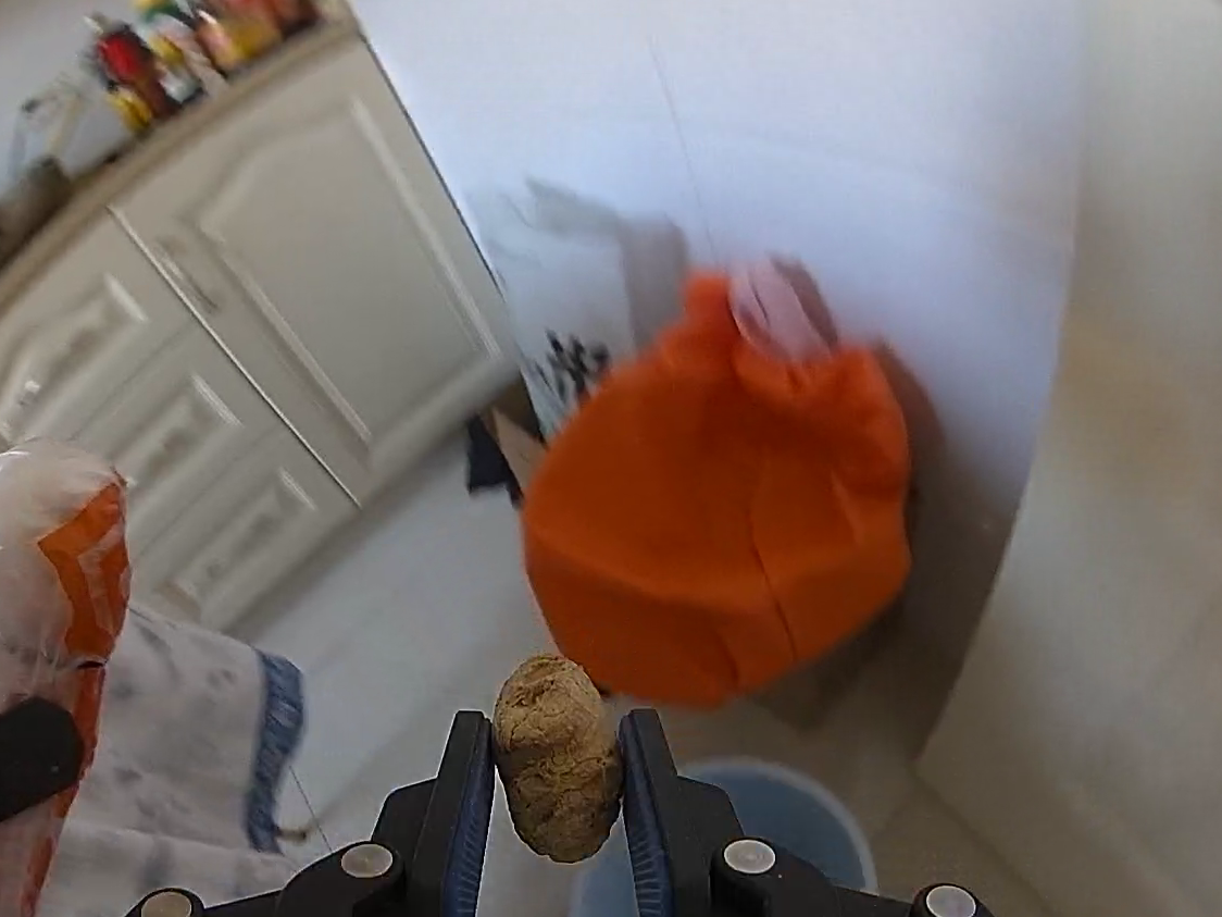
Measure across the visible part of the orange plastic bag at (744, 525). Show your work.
True size ≈ 28.4 cm
Opposite edges: (594, 395), (861, 627)
Size in pixels = √((861 - 594)² + (627 - 395)²) = 354 px
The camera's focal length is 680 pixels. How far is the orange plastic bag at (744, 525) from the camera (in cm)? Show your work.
Depth = focal length × true size / size in pixels = 680 × 28.4 / 354 = 54.6 cm
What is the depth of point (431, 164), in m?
0.861
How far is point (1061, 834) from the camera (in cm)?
42.9
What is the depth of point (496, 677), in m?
0.958
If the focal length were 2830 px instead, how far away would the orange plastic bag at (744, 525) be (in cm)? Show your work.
Depth = focal length × true size / size in pixels = 2830 × 28.4 / 354 = 227.0 cm
